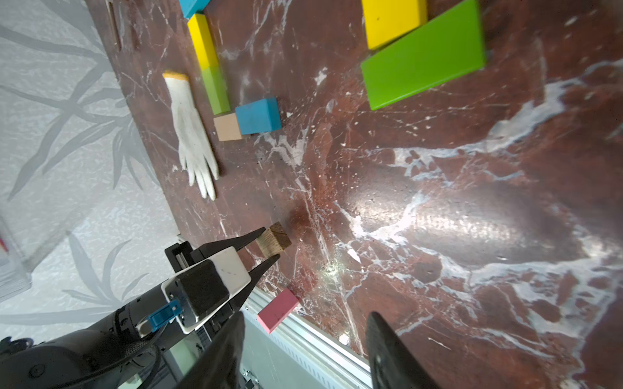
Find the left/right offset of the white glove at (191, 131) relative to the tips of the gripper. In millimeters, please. 195 mm to the left
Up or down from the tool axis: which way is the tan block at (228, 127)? Up
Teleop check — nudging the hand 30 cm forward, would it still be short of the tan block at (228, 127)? No
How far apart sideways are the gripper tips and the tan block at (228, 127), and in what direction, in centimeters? 9.9 cm to the left
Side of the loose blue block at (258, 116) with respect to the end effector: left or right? Left
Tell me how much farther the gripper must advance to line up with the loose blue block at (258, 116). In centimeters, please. 17.8 cm
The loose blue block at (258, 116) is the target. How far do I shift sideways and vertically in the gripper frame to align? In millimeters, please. 50 mm to the left, 54 mm up
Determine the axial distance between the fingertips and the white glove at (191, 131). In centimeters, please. 31.5 cm
